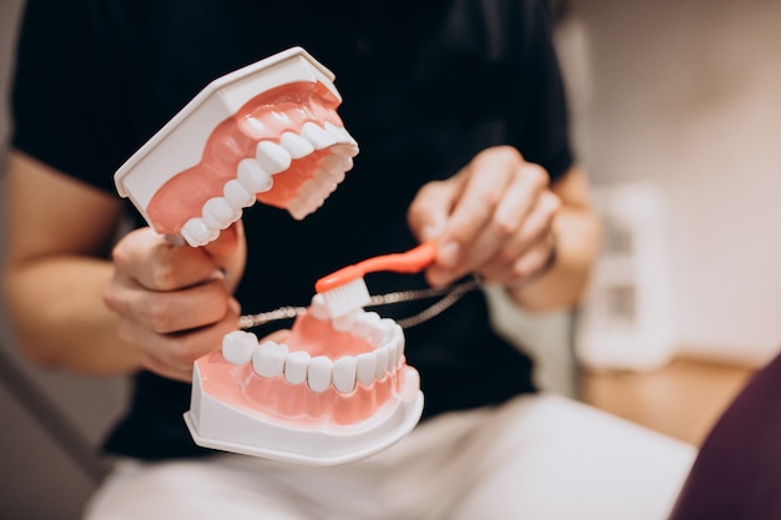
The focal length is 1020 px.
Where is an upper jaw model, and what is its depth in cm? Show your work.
Pixel: (242, 150)
Edges: (135, 205), (339, 100)
Span in the image = √((339 − 135)² + (205 − 100)²) = 229 px
Real span ≈ 9.8 cm
Distance from the camera = focal length × real span ÷ span in the image = 1020 × 9.8 ÷ 229 = 43.7 cm
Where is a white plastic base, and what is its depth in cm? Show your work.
Pixel: (295, 435)
Edges: (187, 425), (407, 433)
Span in the image = √((407 − 187)² + (433 − 425)²) = 220 px
Real span ≈ 10.1 cm
Distance from the camera = focal length × real span ÷ span in the image = 1020 × 10.1 ÷ 220 = 46.8 cm
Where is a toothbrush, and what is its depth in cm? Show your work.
Pixel: (354, 286)
Edges: (323, 299), (436, 246)
Span in the image = √((436 − 323)² + (299 − 246)²) = 125 px
Real span ≈ 6.2 cm
Distance from the camera = focal length × real span ÷ span in the image = 1020 × 6.2 ÷ 125 = 50.6 cm
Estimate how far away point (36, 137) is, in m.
0.634
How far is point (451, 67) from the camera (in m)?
0.672
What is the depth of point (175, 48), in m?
0.617
